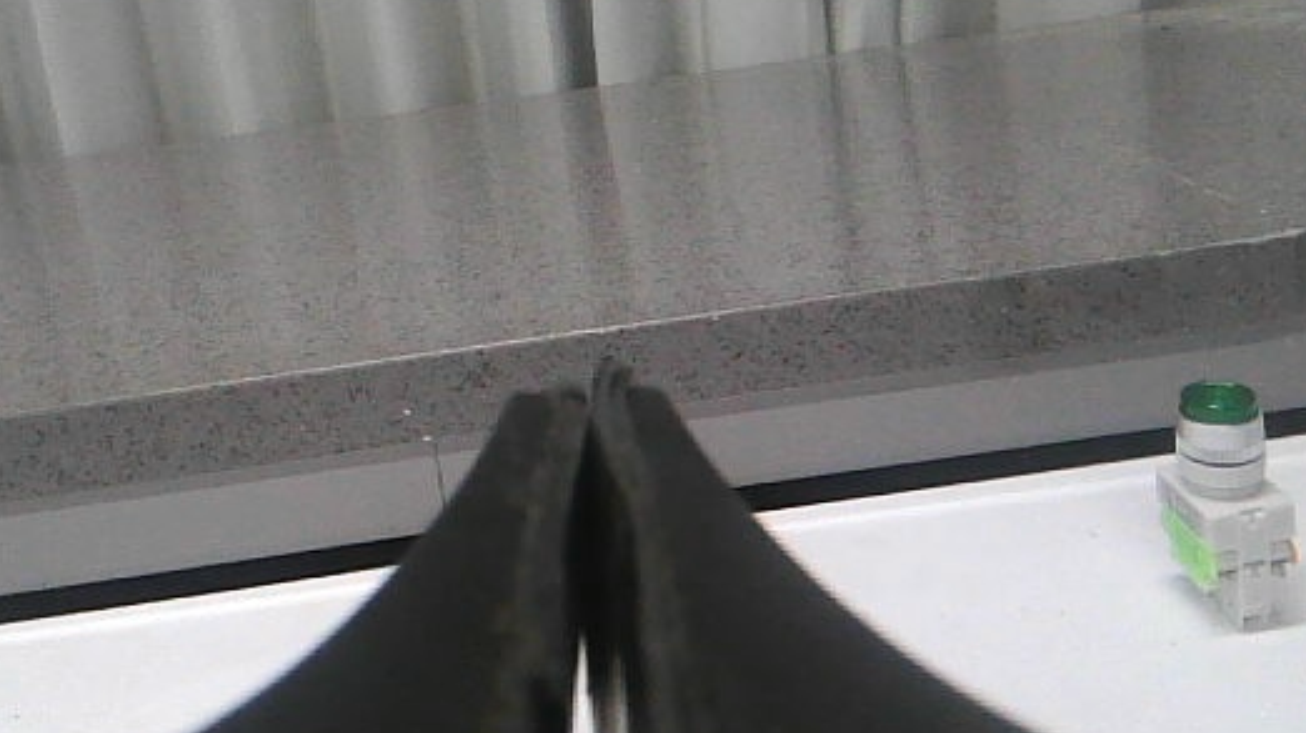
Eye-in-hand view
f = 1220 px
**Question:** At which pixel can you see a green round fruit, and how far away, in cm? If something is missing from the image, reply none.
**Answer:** none

